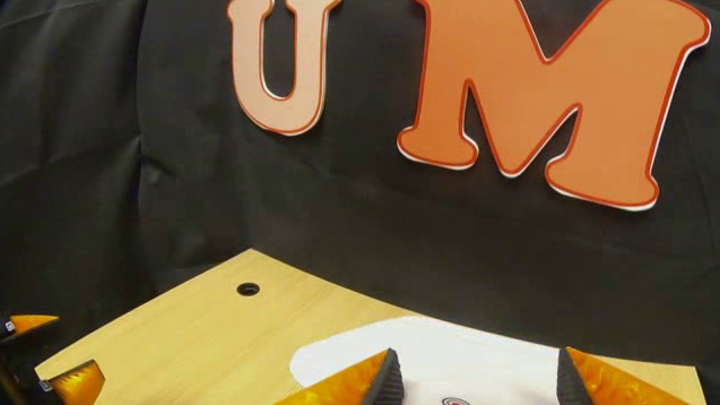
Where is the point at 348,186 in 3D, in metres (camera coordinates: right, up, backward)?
(-0.020, 0.031, -0.611)

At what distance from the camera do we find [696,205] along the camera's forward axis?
0.926 ft

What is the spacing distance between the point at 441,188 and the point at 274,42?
0.41 metres

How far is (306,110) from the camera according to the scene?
1.916ft

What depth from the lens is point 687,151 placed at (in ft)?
0.87

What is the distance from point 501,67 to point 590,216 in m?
0.24

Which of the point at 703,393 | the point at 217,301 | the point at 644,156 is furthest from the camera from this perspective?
the point at 217,301

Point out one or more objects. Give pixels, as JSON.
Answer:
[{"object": "lid", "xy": [475, 377]}]

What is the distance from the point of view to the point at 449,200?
0.50 m

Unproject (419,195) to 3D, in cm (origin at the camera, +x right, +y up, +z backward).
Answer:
(8.8, 1.2, -52.5)

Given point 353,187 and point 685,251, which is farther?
point 353,187

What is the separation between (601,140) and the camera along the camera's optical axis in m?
0.32

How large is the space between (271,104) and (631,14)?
58.1 cm

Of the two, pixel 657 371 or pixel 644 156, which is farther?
pixel 657 371

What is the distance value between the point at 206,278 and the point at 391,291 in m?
0.47

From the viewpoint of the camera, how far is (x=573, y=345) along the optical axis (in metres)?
0.50

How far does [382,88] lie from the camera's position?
47.7cm

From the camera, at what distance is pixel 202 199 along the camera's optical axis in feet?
2.77
